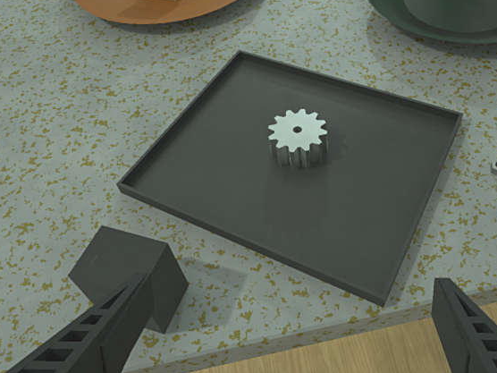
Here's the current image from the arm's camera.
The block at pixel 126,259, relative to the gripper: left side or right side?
To grasp the block at pixel 126,259, the jaws have to slide left.
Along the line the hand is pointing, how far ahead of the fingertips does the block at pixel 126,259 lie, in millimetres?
The forward distance from the fingertips along the gripper's axis to the block at pixel 126,259 is 116 mm.
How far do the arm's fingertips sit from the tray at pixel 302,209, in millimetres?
From the fingertips, the distance to the tray at pixel 302,209 comes to 213 mm.
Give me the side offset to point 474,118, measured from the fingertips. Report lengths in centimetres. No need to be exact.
The left/right gap between the gripper fingers and point 474,118 measures 15 cm to the right.
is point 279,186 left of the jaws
Yes
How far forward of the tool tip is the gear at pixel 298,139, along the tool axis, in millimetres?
The axial distance from the jaws to the gear at pixel 298,139 is 236 mm.
